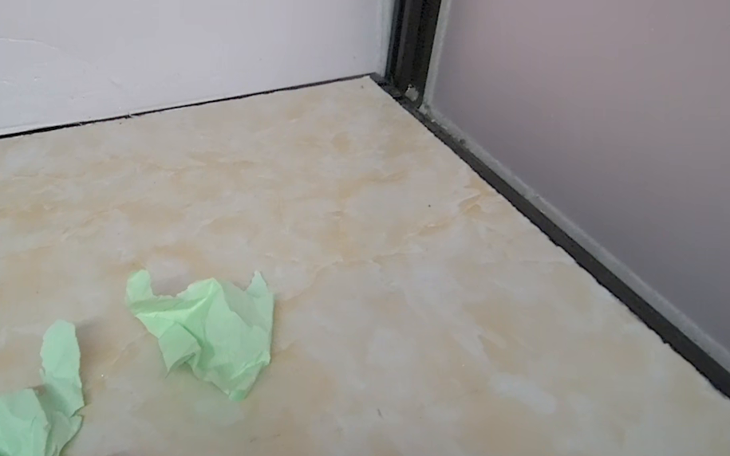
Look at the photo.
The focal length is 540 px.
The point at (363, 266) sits 12 inches from the camera.
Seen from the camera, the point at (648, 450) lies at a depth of 9 inches.
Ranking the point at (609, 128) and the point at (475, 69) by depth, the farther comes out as the point at (475, 69).
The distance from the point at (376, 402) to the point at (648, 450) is 4 inches.
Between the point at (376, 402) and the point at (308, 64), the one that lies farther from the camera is the point at (308, 64).
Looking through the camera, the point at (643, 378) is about 10 inches away.
